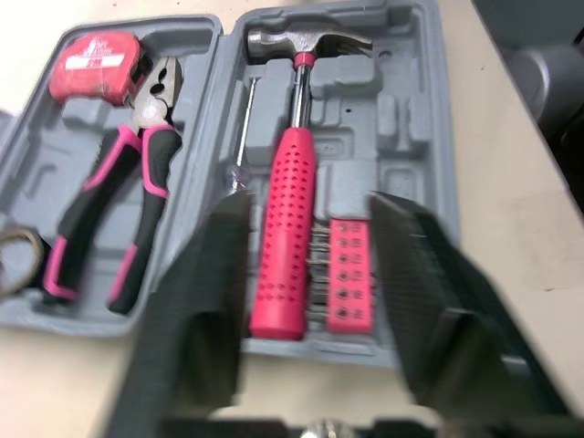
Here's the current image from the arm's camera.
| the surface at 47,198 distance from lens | 20.5 cm |
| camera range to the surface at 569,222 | 15.4 cm |
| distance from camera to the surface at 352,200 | 15.7 cm |
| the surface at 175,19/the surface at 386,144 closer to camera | the surface at 386,144 |
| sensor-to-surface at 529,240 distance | 15.4 cm |
